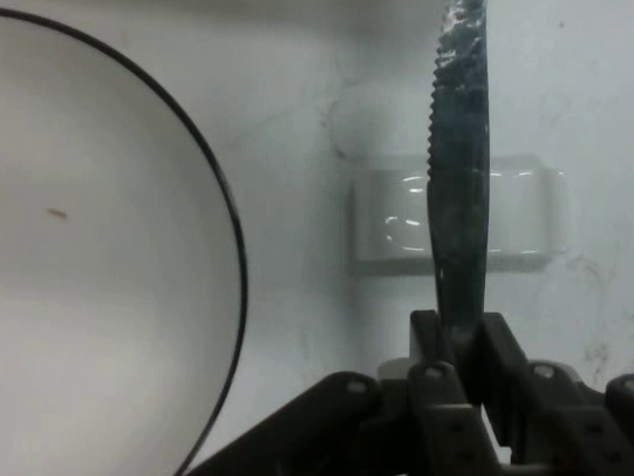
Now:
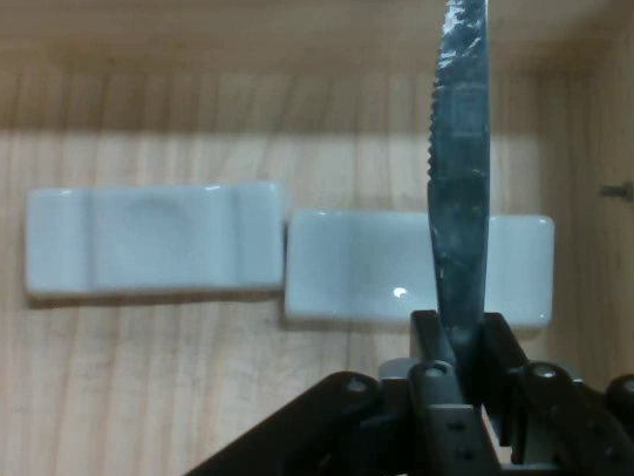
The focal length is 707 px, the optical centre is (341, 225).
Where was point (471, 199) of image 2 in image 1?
moved
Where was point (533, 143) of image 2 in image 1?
out of view
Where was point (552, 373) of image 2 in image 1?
on the gripper
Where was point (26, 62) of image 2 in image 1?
out of view
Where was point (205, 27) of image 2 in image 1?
out of view
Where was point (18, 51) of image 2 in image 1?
out of view
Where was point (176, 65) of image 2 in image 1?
out of view
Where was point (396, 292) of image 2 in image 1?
out of view
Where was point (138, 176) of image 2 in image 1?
out of view
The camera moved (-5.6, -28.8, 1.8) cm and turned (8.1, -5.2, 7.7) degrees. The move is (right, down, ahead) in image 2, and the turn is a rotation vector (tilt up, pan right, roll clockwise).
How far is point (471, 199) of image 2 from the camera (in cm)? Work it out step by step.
Match in image 1: it moved, so can't triangulate
Depth by eye ≈ 17.3 cm
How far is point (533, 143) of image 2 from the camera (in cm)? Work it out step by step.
Match in image 1: out of view, so can't triangulate
Depth by eye ≈ 30.3 cm
